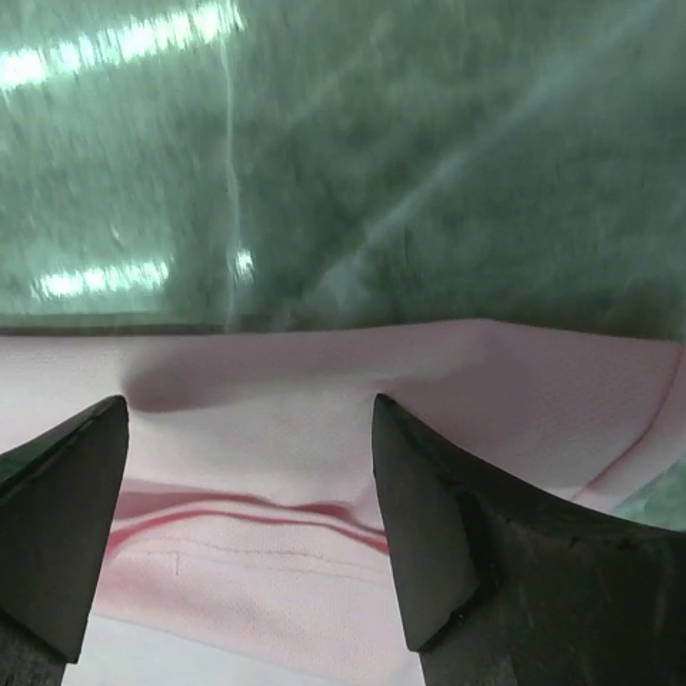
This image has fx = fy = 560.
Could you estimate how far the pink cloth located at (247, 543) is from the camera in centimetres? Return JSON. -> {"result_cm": 18.6}
